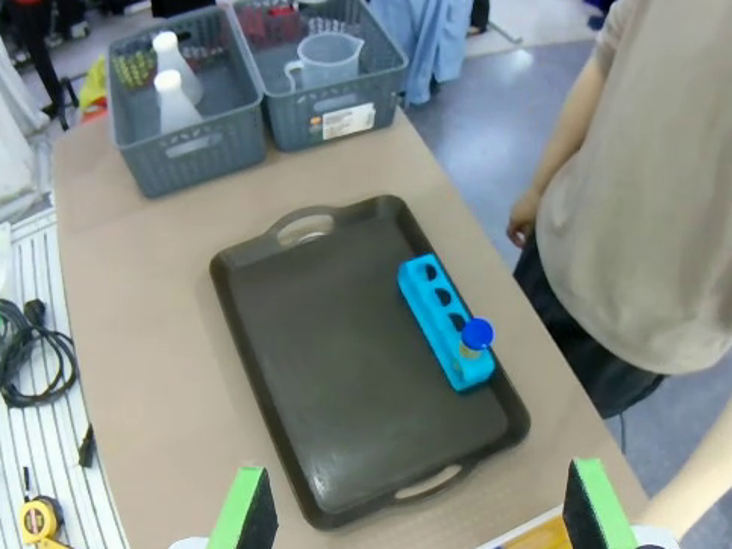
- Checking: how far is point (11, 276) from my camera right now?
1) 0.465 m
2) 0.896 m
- 2
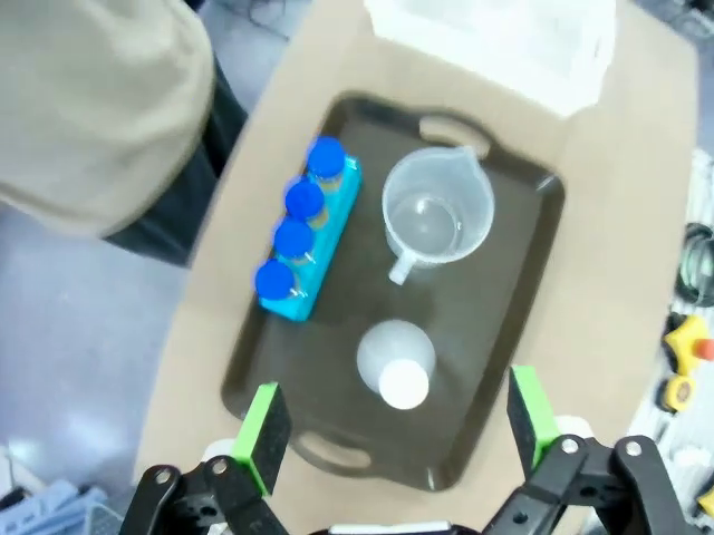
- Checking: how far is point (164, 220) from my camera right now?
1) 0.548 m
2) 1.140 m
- 1
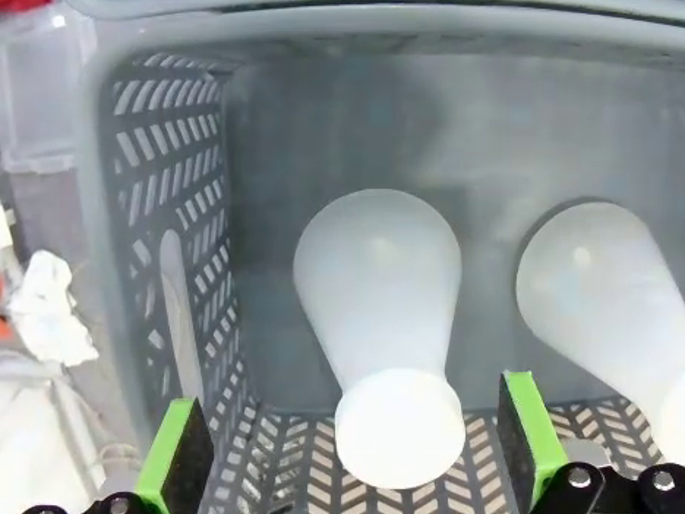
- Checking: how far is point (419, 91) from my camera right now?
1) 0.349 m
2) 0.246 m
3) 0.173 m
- 2
